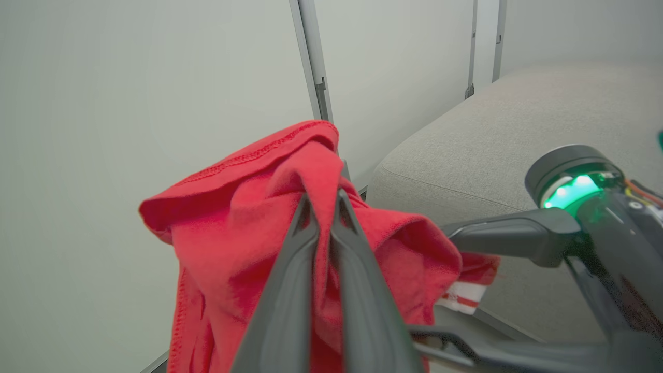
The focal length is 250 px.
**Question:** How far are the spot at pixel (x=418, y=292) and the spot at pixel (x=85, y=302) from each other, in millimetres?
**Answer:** 580 millimetres

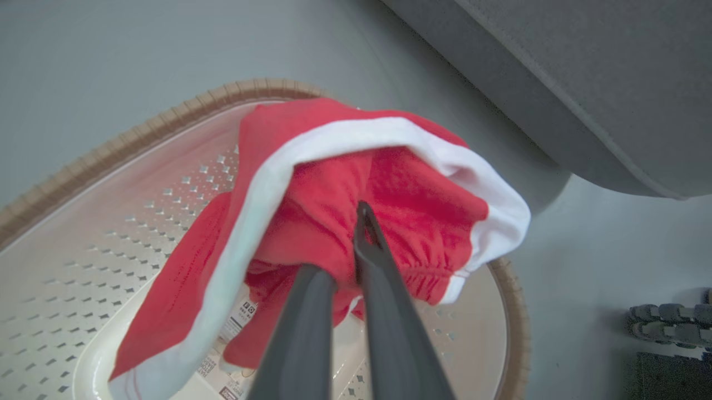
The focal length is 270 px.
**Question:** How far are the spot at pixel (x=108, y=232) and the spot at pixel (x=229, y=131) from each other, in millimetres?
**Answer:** 87 millimetres

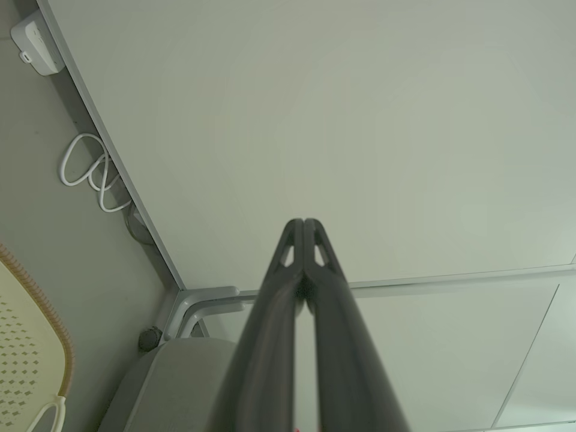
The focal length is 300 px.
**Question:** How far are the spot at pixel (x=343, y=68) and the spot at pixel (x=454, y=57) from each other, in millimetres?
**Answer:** 206 millimetres

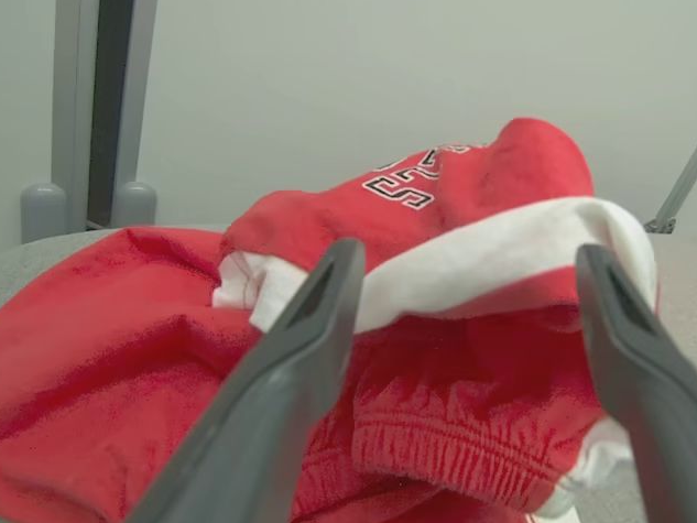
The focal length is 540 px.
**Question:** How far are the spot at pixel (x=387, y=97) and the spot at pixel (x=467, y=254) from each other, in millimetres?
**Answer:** 582 millimetres

